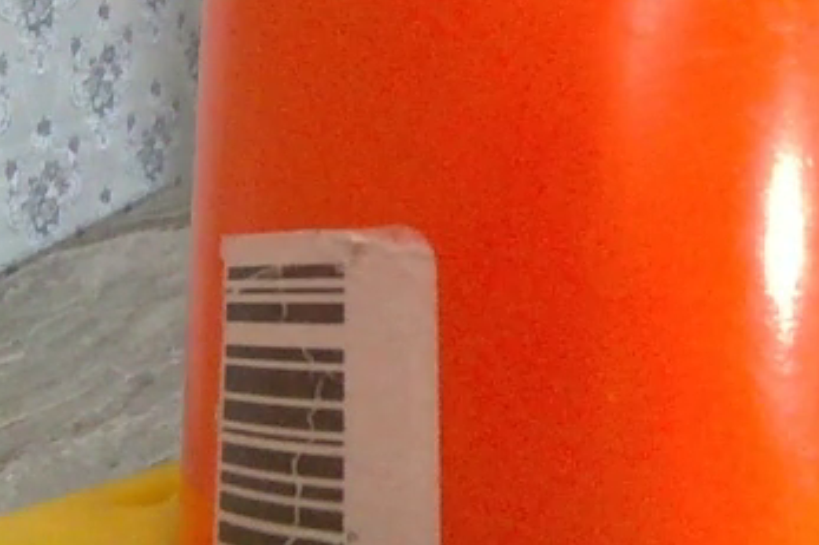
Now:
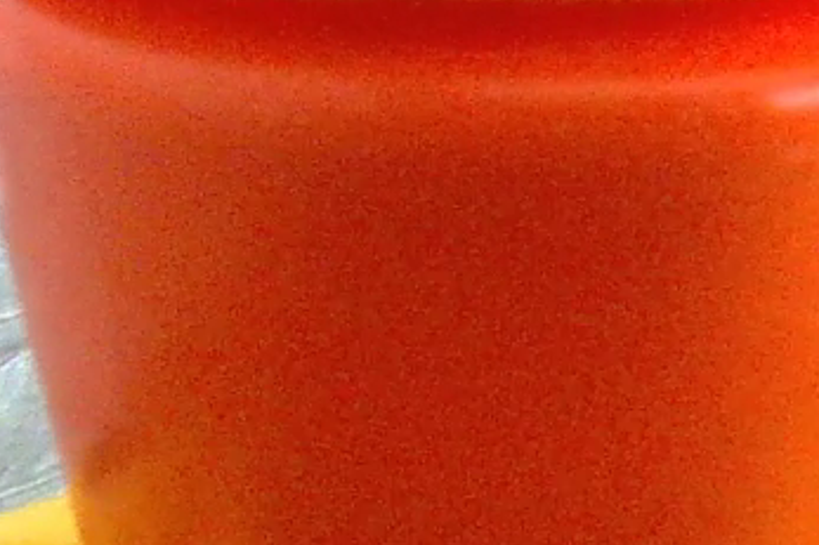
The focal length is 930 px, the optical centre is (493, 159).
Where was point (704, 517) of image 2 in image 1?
moved
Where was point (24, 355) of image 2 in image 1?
[14, 465]
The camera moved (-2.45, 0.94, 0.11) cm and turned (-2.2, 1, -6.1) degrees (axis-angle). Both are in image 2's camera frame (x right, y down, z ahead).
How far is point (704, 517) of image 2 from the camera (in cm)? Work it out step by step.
Match in image 1: it moved, so can't triangulate
Depth by eye ≈ 4.5 cm
